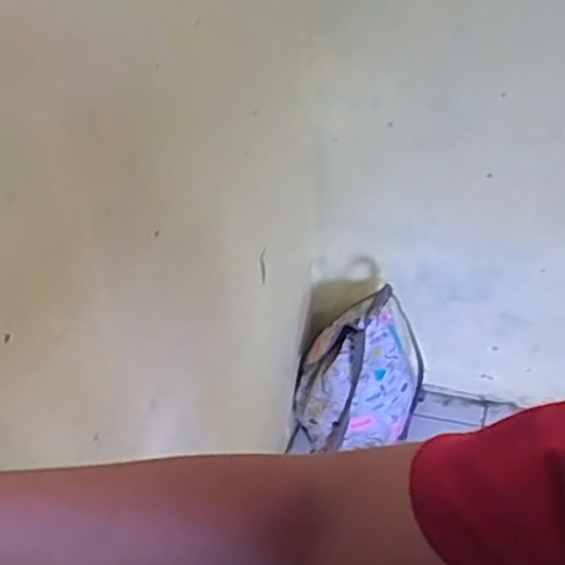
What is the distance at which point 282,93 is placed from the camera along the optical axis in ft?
5.285

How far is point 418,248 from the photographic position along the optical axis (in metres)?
1.854

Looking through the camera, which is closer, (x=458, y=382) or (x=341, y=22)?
(x=341, y=22)

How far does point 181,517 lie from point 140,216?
72.3cm

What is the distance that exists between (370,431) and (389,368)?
0.165 meters

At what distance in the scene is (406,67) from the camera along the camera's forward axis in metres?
1.627

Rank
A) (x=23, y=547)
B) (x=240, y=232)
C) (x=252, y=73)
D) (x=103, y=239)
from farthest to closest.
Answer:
(x=240, y=232), (x=252, y=73), (x=103, y=239), (x=23, y=547)

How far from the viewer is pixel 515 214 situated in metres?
1.741

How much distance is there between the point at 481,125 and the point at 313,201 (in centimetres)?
39.9

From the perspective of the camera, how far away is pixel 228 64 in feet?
4.844

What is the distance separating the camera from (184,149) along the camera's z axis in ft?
5.061

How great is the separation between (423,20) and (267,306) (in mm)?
740

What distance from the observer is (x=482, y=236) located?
1797 mm

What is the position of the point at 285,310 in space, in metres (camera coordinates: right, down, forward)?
(0.007, 0.071, 1.926)

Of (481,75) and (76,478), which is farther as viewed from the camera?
(481,75)

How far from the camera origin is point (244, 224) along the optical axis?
69.14 inches

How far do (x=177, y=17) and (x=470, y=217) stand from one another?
83.2 centimetres

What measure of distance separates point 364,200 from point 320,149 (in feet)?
0.575

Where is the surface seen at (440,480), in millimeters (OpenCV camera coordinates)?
(70, 88, 337)

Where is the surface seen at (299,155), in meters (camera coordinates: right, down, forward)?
(0.036, -0.279, 1.700)

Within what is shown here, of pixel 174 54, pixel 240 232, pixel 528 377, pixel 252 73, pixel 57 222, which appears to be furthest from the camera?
pixel 528 377

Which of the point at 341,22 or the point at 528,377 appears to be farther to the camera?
the point at 528,377

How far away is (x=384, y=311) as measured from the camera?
1829mm
